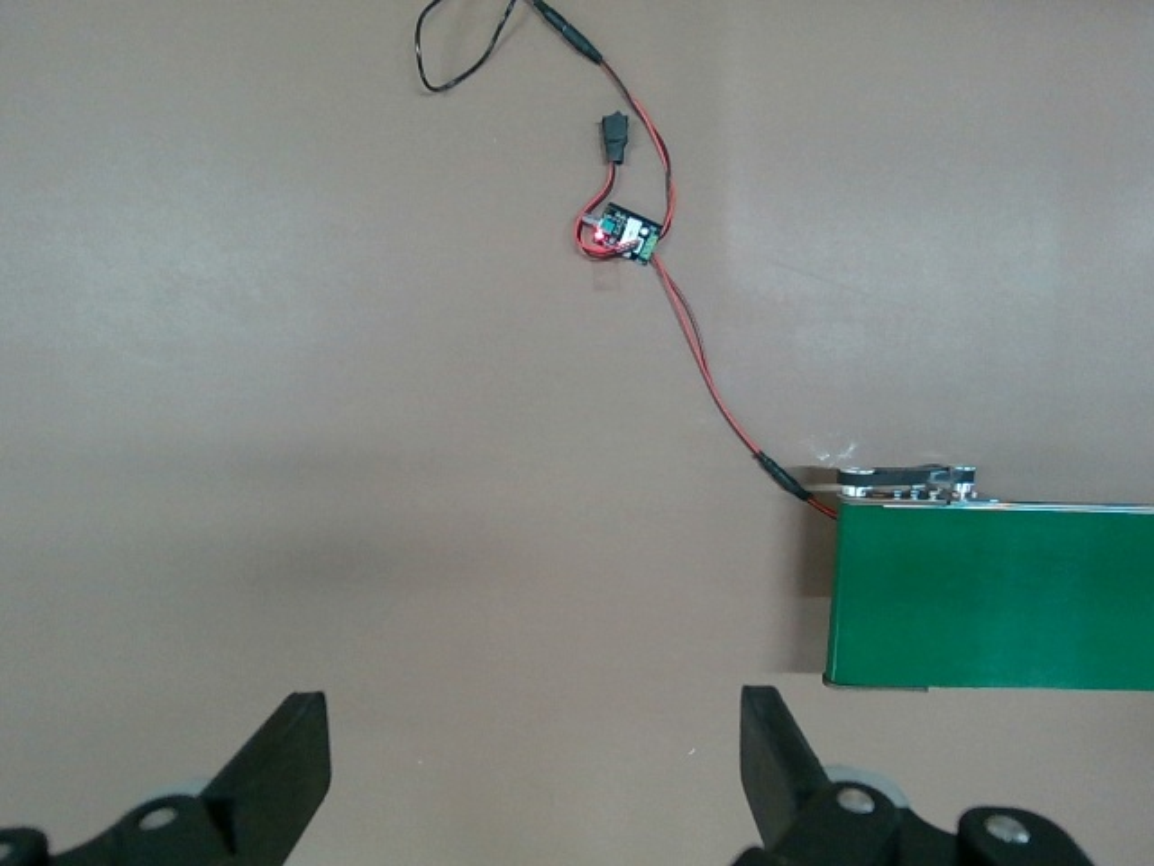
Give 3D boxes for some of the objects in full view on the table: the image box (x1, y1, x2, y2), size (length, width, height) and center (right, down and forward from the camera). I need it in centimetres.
black wire connector: [600, 112, 629, 164]; [3.4, 2.2, 1.5]; [3.0, -23.8, 56.6] cm

